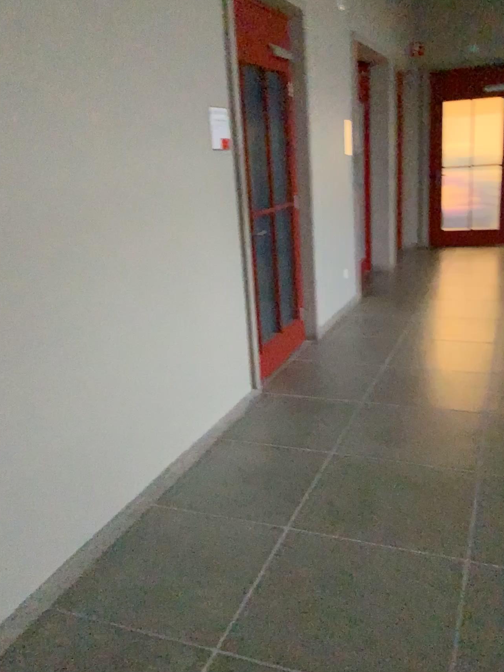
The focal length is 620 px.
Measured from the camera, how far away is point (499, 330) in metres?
4.92

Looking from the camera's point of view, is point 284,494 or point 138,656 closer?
point 138,656

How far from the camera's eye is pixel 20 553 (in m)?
2.10

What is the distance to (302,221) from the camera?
4737 mm

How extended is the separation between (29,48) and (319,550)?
2.03 m

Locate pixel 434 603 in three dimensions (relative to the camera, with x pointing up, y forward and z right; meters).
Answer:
(-0.88, 2.05, 0.60)

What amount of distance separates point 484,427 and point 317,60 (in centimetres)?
315

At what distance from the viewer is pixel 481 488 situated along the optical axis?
272cm

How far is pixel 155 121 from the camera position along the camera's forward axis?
108 inches

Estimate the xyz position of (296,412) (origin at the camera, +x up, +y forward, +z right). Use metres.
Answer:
(-0.45, 3.64, 0.26)

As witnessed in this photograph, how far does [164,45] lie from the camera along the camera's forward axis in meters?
2.78

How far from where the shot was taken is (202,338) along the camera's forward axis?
10.8 ft

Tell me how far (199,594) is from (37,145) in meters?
1.62

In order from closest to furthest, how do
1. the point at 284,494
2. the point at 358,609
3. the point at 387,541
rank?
the point at 358,609, the point at 387,541, the point at 284,494

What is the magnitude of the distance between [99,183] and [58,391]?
81 centimetres

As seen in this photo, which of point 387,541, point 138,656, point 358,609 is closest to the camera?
point 138,656

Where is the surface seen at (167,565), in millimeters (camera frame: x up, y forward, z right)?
(-858, 2345, -317)

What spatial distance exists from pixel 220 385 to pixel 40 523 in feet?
4.88

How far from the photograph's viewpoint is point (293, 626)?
78.6 inches

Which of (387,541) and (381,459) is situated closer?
(387,541)

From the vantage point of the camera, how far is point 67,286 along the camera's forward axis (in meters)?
2.26

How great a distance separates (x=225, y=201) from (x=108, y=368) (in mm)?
1357

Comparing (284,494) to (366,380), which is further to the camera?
(366,380)
